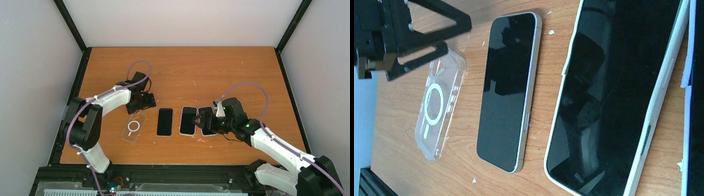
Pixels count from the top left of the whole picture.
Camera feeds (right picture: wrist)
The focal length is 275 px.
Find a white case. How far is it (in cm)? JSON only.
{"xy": [618, 91], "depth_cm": 17.5}
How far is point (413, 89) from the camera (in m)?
0.447
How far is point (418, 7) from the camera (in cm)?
44.5
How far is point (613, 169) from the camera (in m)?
0.176
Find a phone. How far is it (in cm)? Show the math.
Position in the image: (510, 91)
Opposite edges: (499, 168), (518, 13)
Size in pixels = √((518 - 499)² + (168 - 13)²) = 156 px
Real size ≈ 14.7 cm
Depth = focal length · real size / size in pixels = 275 · 14.7 / 156 = 25.9 cm
